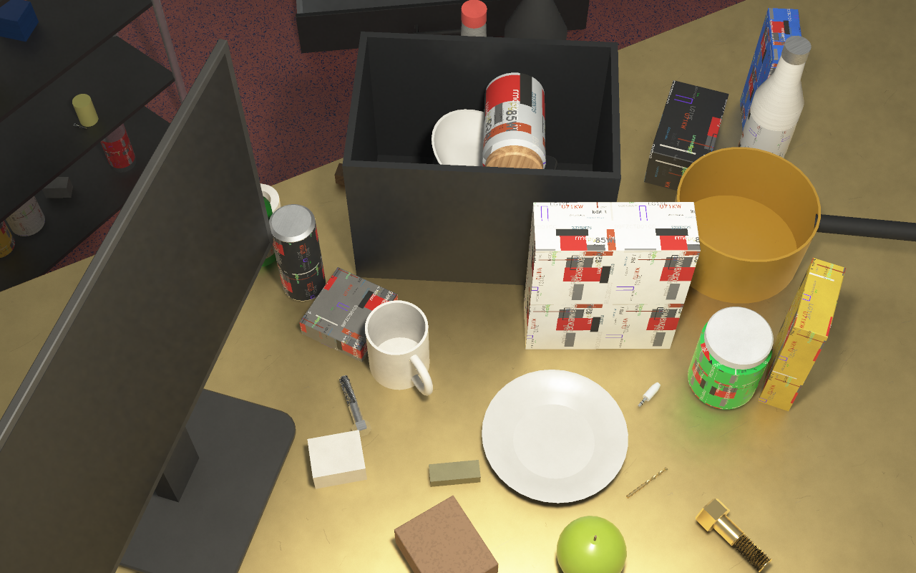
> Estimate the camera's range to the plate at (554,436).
1.33 m
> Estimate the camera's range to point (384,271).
1.44 m
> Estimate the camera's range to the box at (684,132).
1.49 m
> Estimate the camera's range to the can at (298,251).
1.34 m
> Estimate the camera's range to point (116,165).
2.62 m
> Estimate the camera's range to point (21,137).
2.41 m
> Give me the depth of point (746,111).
1.56 m
